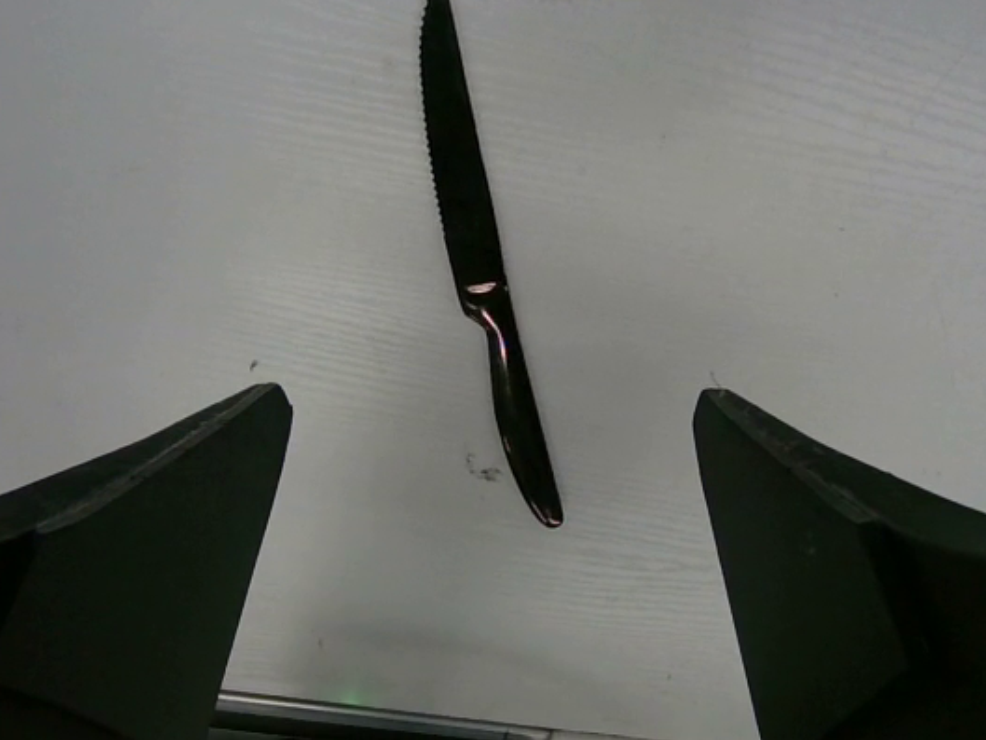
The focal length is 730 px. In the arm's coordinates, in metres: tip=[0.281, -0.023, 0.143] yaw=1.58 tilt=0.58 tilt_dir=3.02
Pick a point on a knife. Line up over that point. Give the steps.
Knife: at (455, 157)
Going straight down, the gripper lands at: (473, 259)
Error right in the picture ≈ -0.006 m
Error up in the picture ≈ 0.037 m
Picture right, in the arm's axes = (cos(yaw), sin(yaw)) = (cos(1.58), sin(1.58)) = (-0.009, 1.000)
Picture up, in the arm's axes = (-sin(yaw), cos(yaw)) = (-1.000, -0.009)
Move = error right × picture right + error up × picture up = -0.006 × (-0.009, 1.000) + 0.037 × (-1.000, -0.009) = (-0.037, -0.006) m
New position = tip + move = (0.281, -0.023) + (-0.037, -0.006) = (0.244, -0.029) m
Length of the move = √((-0.037)² + (-0.006)²) = 0.037 m
Already lined up (within 0.02 m)? 0.037 ≥ 0.02, so no
